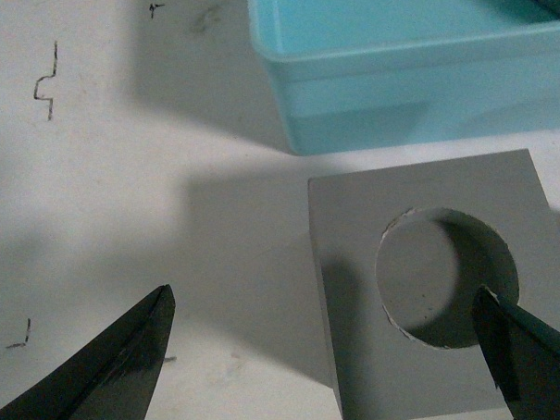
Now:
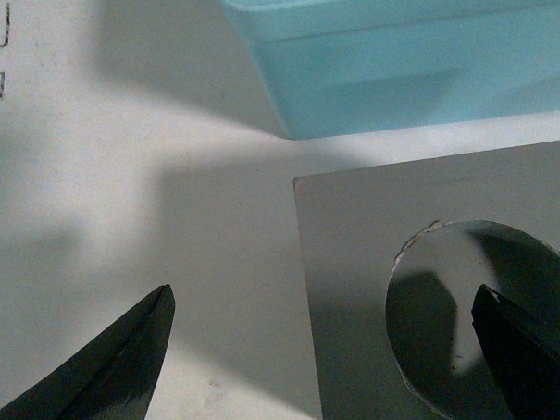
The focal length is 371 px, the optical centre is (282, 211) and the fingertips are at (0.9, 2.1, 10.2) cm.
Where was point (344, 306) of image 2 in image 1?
[347, 272]
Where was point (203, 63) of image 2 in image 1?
[223, 92]
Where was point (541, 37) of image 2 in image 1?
[493, 79]
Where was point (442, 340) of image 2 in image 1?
[417, 297]
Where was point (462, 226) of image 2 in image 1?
[429, 212]
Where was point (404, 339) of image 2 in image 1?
[390, 297]
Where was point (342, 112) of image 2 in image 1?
[339, 134]
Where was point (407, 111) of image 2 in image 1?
[391, 133]
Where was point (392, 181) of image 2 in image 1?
[379, 180]
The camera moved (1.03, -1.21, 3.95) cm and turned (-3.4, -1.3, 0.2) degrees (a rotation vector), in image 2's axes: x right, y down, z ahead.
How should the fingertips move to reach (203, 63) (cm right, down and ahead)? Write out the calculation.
Match in image 1: (223, 92)
Lens distortion: small
Without the rotation = (223, 92) rotated by (3.4, 1.3, -0.2) degrees = (230, 68)
Disparity in x = 230 − 203 = 27 px
Pixels from centre = 230 − 282 = -52 px
Depth = (focal length × move right − pixels from centre × move ahead) / disparity = (371 × 1.03 − (-52) × 3.95) / 27 = (382.13 − (-205.4)) / 27 = 587.53 / 27 = 21.8 cm
Right of the camera ≈ -4.7 cm
Down from the camera ≈ -8.8 cm
Offset = (right, down, depth) − fingertips = (-4.7, -8.8, 21.8) − (0.9, 2.1, 10.2) = (-5.6, -10.9, 11.6) cm
Would the fingertips close on that exact spot? no
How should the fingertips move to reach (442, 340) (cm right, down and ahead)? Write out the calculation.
Match in image 1: (417, 297)
Lens distortion: small
Without the rotation = (417, 297) rotated by (3.4, 1.3, -0.2) degrees = (425, 274)
Disparity in y = 274 − 340 = -66 px
Pixels from centre = 274 − 211 = 63 px
Depth = (focal length × move down − pixels from centre × move ahead) / disparity = (371 × (-1.21) − 63 × 3.95) / (-66) = (-448.91 − 248.85) / (-66) = -697.76 / (-66) = 10.6 cm
Right of the camera = (x − centre x) × depth / focal length = (442 − 282) × 10.6 / 371 = 4.6 cm
Down from the camera = (y − centre y) × depth / focal length = (340 − 211) × 10.6 / 371 = 3.7 cm
Offset = (right, down, depth) − fingertips = (4.6, 3.7, 10.6) − (0.9, 2.1, 10.2) = (3.7, 1.6, 0.4) cm
Would the fingertips close on that exact spot? maybe
